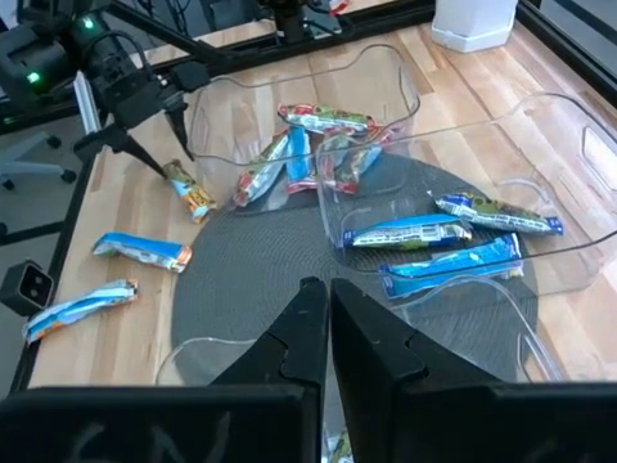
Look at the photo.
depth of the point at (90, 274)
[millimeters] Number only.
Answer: 510
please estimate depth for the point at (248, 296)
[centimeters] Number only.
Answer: 45.0
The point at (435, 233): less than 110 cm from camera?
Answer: Yes.
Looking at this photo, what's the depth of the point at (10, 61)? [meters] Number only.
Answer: 0.429
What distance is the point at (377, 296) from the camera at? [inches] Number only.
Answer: 16.6
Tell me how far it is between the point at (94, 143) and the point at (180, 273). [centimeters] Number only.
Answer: 18.3
